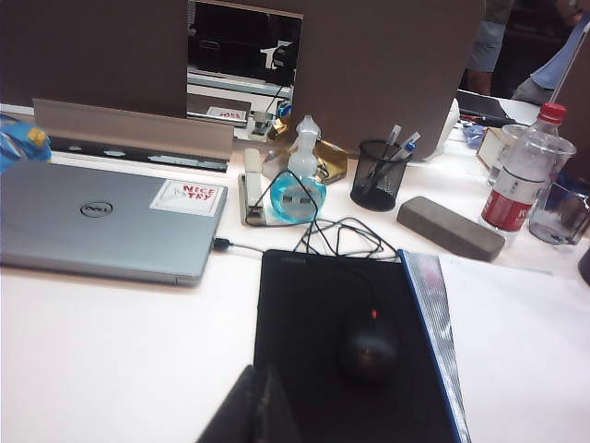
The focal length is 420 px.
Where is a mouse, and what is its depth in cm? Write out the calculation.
Position in the image: (370, 341)
Opposite edges: (339, 345), (398, 345)
Span in pixels = 398 − 339 = 59 px
Actual span ≈ 6.3 cm
Depth = focal length × actual span ÷ span in pixels = 420 × 6.3 ÷ 59 = 44.8 cm
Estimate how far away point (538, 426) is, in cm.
40.4
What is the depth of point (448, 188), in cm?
85.2
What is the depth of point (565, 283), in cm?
60.0
